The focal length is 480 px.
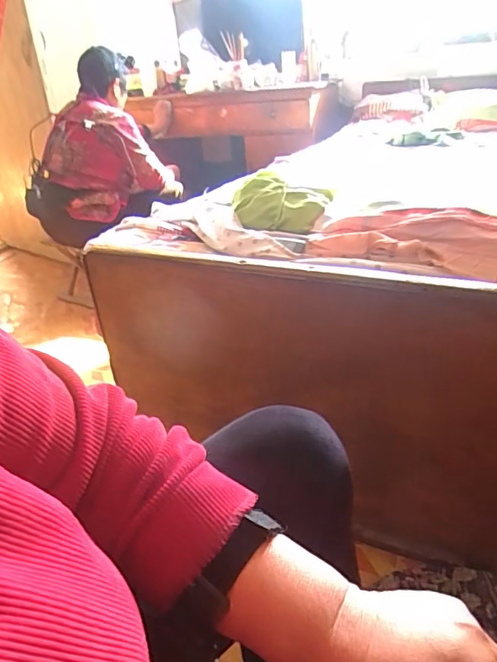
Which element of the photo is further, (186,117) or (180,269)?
(186,117)

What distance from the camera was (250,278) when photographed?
29.93 inches

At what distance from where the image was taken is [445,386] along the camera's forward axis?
0.74m

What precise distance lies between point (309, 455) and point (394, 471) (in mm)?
430

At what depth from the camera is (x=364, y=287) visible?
0.69 metres

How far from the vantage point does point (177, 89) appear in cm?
261.3

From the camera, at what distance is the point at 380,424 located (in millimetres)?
828

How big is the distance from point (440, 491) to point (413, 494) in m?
0.05

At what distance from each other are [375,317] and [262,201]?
13.44 inches

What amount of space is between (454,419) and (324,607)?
55.6cm

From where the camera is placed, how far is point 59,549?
22.6 centimetres

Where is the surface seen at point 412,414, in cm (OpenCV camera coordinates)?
(27.0, 13.7, 79.1)

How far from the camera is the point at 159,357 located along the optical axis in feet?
3.04

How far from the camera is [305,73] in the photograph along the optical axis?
1.91 metres

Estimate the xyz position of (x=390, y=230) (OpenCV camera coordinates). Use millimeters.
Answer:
(228, -162, 774)

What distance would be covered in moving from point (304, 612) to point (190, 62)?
2602 mm

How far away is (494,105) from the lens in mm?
2386

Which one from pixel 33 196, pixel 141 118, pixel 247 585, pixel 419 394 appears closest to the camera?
pixel 247 585

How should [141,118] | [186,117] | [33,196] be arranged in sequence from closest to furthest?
[33,196], [141,118], [186,117]

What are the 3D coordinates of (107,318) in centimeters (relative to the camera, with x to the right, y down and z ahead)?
(-26.7, -2.3, 91.3)

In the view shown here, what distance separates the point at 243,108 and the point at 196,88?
0.996 ft

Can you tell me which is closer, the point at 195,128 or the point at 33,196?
the point at 33,196

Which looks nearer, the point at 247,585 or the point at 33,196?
the point at 247,585
